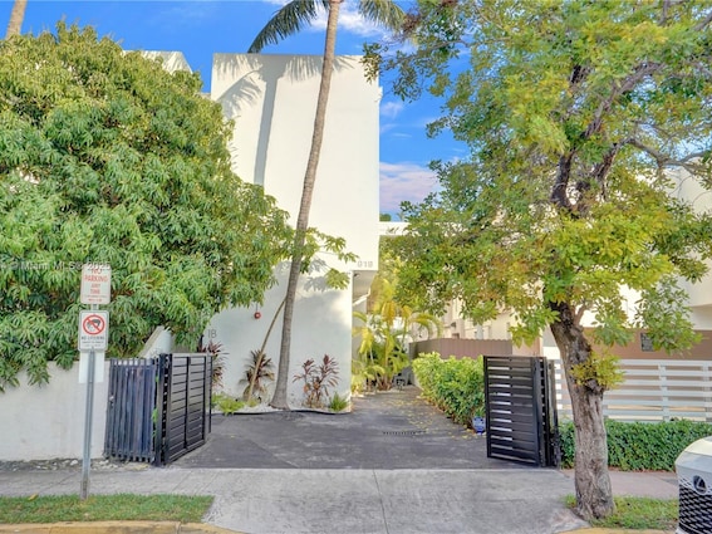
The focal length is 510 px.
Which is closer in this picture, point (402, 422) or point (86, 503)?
point (86, 503)

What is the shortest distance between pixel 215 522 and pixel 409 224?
4032mm

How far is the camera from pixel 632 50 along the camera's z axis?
429 centimetres

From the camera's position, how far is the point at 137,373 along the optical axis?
8040 mm

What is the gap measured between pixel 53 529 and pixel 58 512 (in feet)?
1.57

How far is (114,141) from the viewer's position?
8660mm

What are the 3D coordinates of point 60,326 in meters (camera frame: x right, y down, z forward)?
(-4.52, 0.91, 7.78)

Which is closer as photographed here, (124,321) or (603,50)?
(603,50)

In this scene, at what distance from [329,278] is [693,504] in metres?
10.5

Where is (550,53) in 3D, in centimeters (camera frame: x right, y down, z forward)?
(182, -200, 479)

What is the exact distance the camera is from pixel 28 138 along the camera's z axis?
26.3 feet

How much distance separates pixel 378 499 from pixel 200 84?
9065mm

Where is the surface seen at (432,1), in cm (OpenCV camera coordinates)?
(89, -306, 591)

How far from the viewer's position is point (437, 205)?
6.42 metres

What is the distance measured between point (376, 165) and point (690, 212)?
9.33m

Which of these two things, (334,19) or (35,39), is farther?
(334,19)

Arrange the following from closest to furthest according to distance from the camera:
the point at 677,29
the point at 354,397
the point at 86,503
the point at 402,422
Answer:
1. the point at 677,29
2. the point at 86,503
3. the point at 402,422
4. the point at 354,397

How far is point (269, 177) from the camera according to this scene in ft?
47.5

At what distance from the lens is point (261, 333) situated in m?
14.0

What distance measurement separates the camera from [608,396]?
8.55 metres

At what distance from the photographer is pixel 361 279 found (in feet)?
52.8

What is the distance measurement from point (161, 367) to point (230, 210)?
368cm

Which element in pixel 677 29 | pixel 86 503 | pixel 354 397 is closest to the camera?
pixel 677 29
